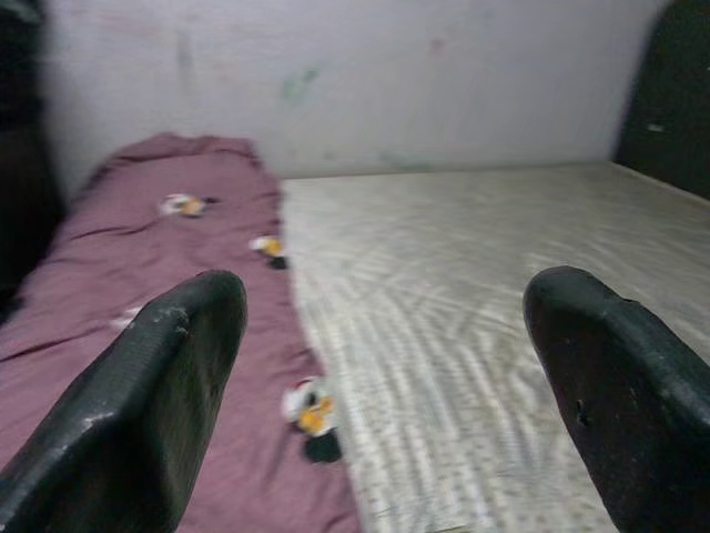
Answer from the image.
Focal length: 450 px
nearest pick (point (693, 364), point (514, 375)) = point (693, 364)
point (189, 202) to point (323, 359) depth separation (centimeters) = 41.1
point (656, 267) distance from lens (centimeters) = 94.0
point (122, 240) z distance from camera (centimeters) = 93.7
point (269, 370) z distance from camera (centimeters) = 61.9
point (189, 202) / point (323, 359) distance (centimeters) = 61.5
